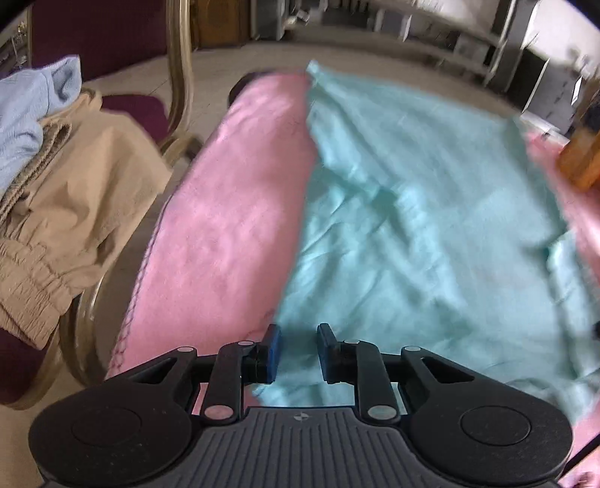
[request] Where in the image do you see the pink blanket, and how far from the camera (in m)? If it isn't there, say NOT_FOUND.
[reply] [225, 233], 0.205 m
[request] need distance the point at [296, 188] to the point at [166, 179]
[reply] 0.110 m.
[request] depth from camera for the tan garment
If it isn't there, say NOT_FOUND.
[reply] 0.142 m.
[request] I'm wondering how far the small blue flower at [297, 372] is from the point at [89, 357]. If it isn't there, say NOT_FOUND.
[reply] NOT_FOUND
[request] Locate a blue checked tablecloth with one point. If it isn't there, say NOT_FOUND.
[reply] NOT_FOUND
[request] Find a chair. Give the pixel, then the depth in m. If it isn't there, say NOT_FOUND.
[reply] [180, 83], 0.270 m
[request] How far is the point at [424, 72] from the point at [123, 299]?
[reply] 2.148 m.
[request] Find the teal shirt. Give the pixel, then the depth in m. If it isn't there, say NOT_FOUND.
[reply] [413, 210], 0.218 m
